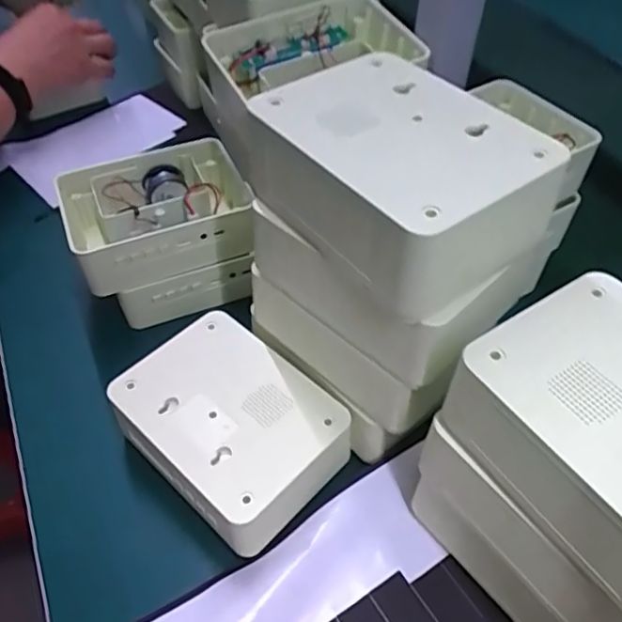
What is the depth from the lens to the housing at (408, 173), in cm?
30.6
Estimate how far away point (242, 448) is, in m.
0.371
